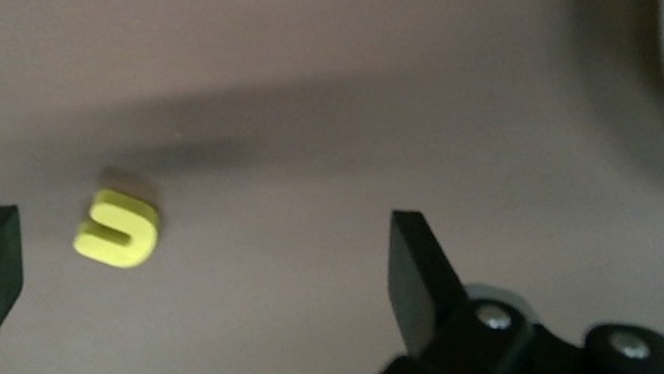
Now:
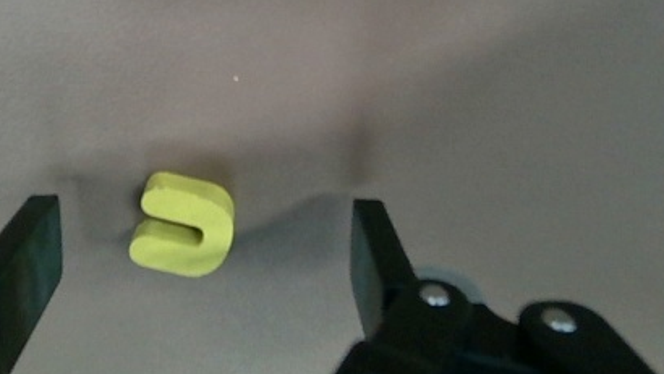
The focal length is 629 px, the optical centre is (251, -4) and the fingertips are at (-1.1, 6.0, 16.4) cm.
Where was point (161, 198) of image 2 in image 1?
[104, 210]
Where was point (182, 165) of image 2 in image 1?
[124, 185]
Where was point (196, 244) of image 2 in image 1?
[126, 245]
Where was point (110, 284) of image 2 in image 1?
[55, 264]
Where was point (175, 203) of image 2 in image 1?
[114, 215]
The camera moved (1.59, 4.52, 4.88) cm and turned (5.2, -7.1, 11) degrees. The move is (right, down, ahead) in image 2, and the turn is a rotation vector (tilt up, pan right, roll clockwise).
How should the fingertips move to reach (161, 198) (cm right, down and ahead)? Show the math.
Same point in image 1: (104, 210)
Lens distortion: small
Corrected for the turn = (104, 210) rotated by (-5.2, 7.1, -11) degrees = (229, 289)
Parallax in y = 289 - 198 = 91 px
Pixels from centre = 289 - (-4) = 293 px
Depth = (focal length * move down - pixels from centre * move ahead) / parallax = (629 * 4.52 - 293 * 4.88) / 91 = (2843.08 - 1429.84) / 91 = 1413.24 / 91 = 15.5 cm
Right of the camera = (x - centre x) * depth / focal length = (161 - 251) * 15.5 / 629 = -2.2 cm
Down from the camera = (y - centre y) * depth / focal length = (198 - (-4)) * 15.5 / 629 = 5.0 cm
From the fingertips = (right, down, depth) - fingertips = (-2.2, 5.0, 15.5) - (-1.1, 6.0, 16.4) = (-1.1, -1.0, -0.9) cm
Between the fingers? maybe
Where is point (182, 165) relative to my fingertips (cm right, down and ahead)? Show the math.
Same point in image 1: (124, 185)
Lens distortion: small
Corrected for the turn = (124, 185) rotated by (-5.2, 7.1, -11) degrees = (245, 260)
Parallax in y = 260 - 165 = 95 px
Pixels from centre = 260 - (-4) = 264 px
Depth = (focal length * move down - pixels from centre * move ahead) / parallax = (629 * 4.52 - 264 * 4.88) / 95 = (2843.08 - 1288.32) / 95 = 1554.76 / 95 = 16.4 cm
Right of the camera = (x - centre x) * depth / focal length = (182 - 251) * 16.4 / 629 = -1.8 cm
Down from the camera = (y - centre y) * depth / focal length = (165 - (-4)) * 16.4 / 629 = 4.4 cm
From the fingertips = (right, down, depth) - fingertips = (-1.8, 4.4, 16.4) - (-1.1, 6.0, 16.4) = (-0.7, -1.6, 0.0) cm
Between the fingers? maybe
